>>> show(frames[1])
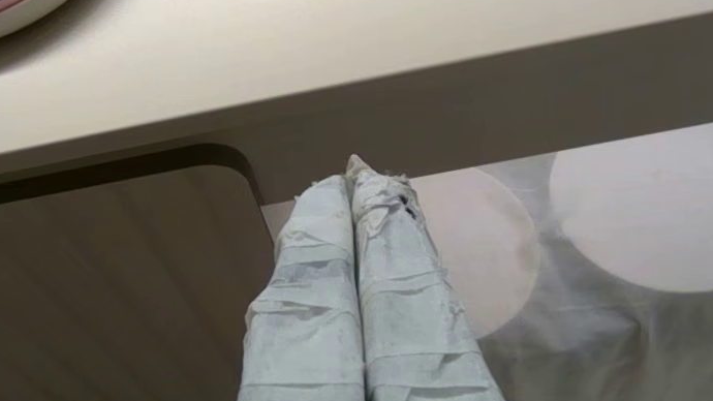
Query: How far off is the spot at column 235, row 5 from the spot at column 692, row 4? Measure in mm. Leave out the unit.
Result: 234
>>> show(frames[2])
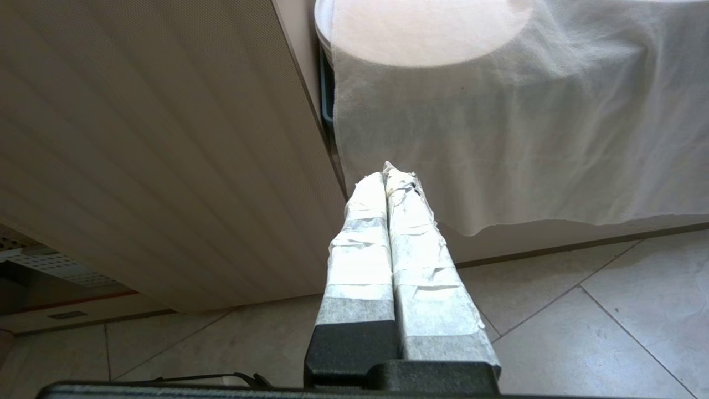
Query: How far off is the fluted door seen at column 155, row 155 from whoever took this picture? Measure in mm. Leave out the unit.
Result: 346
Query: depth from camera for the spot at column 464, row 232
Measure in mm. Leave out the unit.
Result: 500
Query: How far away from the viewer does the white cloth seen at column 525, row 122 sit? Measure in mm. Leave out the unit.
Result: 368
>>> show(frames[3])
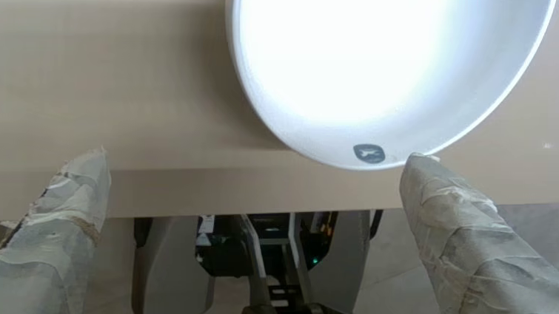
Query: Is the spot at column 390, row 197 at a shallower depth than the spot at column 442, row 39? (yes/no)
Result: No
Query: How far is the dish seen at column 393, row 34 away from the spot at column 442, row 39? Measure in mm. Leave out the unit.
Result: 19
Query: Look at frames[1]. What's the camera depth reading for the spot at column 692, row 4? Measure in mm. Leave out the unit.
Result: 334
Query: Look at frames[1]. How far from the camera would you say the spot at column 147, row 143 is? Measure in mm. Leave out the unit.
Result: 334
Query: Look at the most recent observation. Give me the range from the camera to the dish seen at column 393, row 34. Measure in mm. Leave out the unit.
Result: 208
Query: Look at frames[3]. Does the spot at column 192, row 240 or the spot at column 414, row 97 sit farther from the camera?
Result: spot at column 192, row 240
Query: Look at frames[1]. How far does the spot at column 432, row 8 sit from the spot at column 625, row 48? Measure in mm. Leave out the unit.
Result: 98
